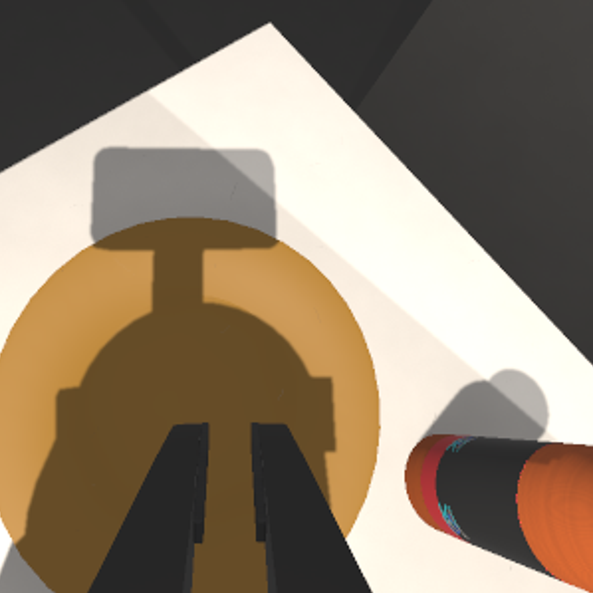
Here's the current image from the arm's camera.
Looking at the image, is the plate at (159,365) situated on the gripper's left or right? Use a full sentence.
Aligning the TCP with the plate at (159,365) requires a shift to the left.
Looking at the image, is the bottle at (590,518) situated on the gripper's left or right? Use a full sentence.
Aligning the TCP with the bottle at (590,518) requires a shift to the right.
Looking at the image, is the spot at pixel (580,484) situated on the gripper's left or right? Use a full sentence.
Aligning the TCP with the spot at pixel (580,484) requires a shift to the right.
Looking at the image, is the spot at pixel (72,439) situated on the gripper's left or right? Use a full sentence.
Aligning the TCP with the spot at pixel (72,439) requires a shift to the left.
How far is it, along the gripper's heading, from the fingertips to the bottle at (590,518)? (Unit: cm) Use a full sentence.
Along where the gripper points, the separation between its tips and the bottle at (590,518) is 1.9 cm.
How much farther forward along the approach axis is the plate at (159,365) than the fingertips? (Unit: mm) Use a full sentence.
In the pointing direction, the distance still to close between the jaws and the plate at (159,365) is 110 mm.
